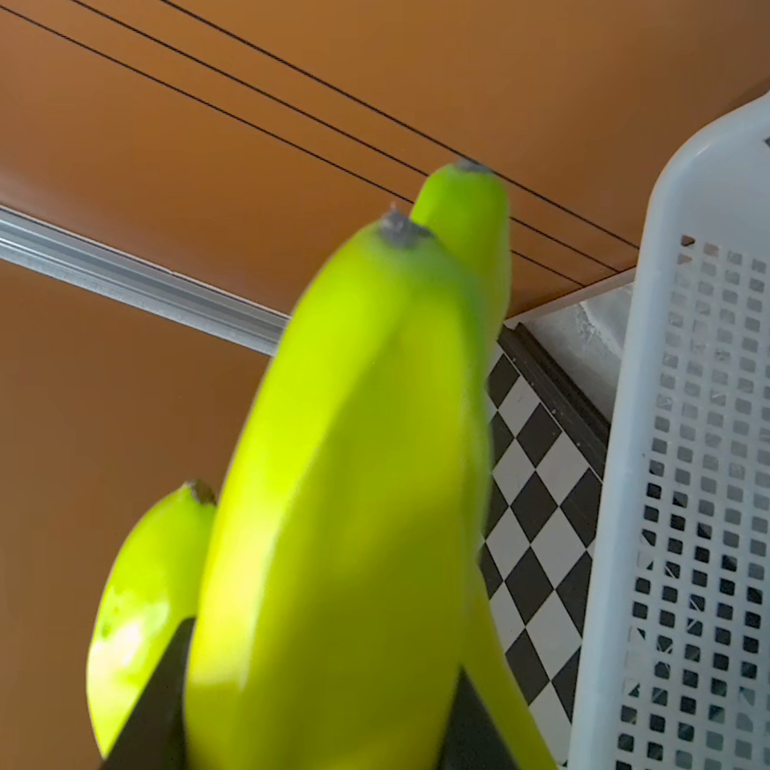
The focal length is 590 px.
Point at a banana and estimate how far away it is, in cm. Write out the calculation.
Location: (326, 649)
Opposite edges: (215, 519), (473, 566)
Size in the image = √((473 - 215)² + (566 - 519)²) = 262 px
Actual size ≈ 3.0 cm
Depth = focal length · actual size / size in the image = 590 · 3.0 / 262 = 6.8 cm
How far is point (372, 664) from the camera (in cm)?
6.3
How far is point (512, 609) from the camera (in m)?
0.426
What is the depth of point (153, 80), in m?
0.434
